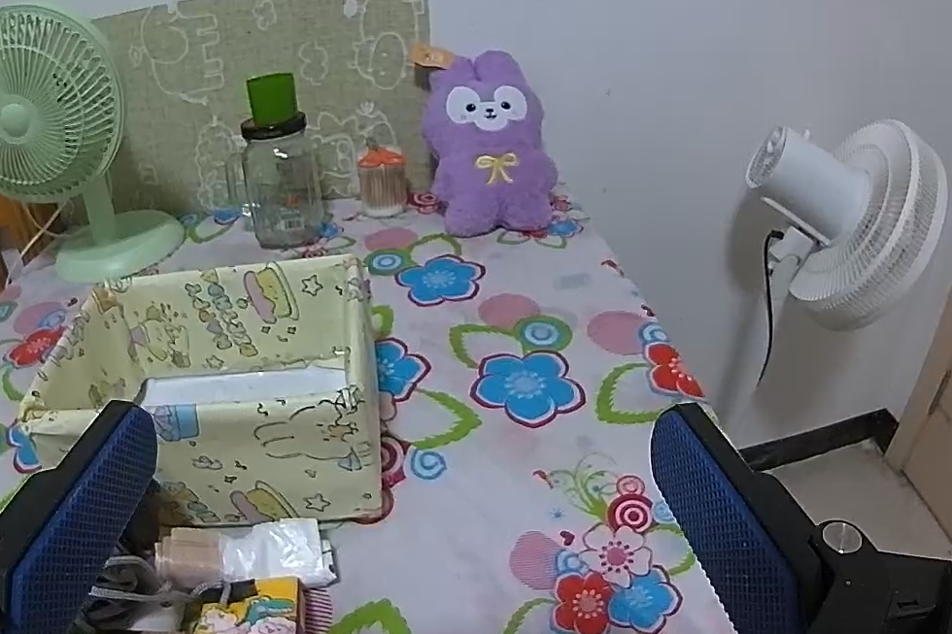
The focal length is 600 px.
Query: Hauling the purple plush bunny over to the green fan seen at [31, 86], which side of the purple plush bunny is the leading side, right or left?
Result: left
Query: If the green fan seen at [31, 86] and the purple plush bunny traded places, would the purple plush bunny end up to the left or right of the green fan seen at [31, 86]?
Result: left
